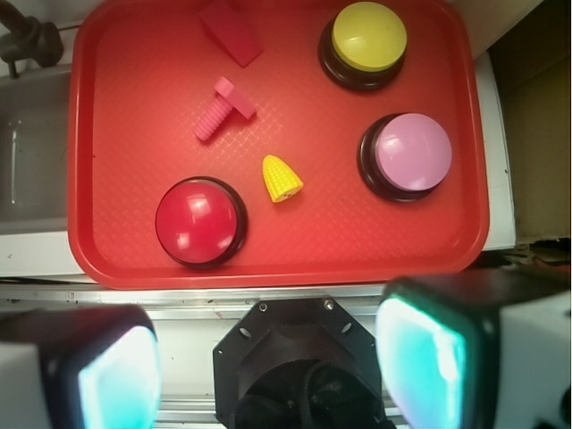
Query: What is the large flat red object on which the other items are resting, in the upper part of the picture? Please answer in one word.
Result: Tray
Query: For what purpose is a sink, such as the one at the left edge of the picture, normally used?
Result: A sink is normally used for washing items or hands with water.
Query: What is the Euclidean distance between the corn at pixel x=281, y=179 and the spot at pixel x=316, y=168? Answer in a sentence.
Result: The estimated distance from the spot at pixel x=316, y=168 to the corn at pixel x=281, y=179 is 46 mm.
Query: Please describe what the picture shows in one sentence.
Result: The picture shows a red tray holding red, yellow and pink push buttons, a pink toy bolt, a small toy corn cob and a red block, with parts of a robotic gripper visible along the bottom edge.
